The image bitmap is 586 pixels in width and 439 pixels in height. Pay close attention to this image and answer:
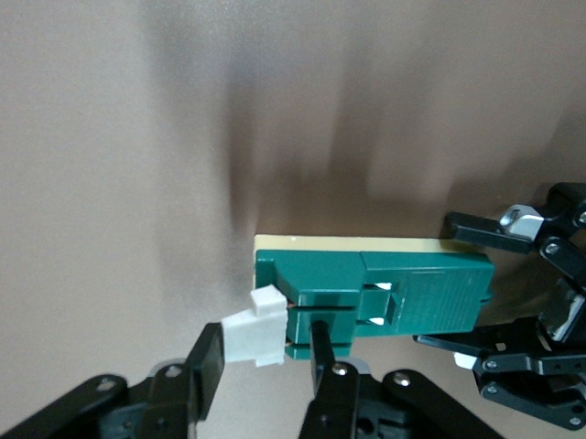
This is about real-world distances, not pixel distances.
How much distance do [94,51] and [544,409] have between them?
0.291 metres

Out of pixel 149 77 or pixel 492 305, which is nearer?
pixel 149 77

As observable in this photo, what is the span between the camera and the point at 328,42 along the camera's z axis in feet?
0.493

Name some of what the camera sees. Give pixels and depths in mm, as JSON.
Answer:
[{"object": "white block", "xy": [253, 328], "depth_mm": 148}]

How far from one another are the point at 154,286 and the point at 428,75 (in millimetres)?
176

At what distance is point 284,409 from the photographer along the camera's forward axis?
9.77 inches

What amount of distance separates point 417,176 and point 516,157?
0.170 feet

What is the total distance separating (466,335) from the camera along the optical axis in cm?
20.5

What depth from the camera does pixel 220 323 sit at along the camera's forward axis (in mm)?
152

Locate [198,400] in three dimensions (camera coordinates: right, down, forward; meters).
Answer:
(-0.033, 0.061, 0.120)

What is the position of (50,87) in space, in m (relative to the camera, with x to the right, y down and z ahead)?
(-0.105, -0.057, 0.150)

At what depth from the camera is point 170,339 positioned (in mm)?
213

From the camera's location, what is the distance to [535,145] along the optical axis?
0.583ft

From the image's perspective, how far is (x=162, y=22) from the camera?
0.469ft

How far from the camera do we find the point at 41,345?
0.208 m

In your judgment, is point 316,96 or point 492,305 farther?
point 492,305

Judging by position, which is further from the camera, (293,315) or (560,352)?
(560,352)

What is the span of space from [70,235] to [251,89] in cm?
11.8
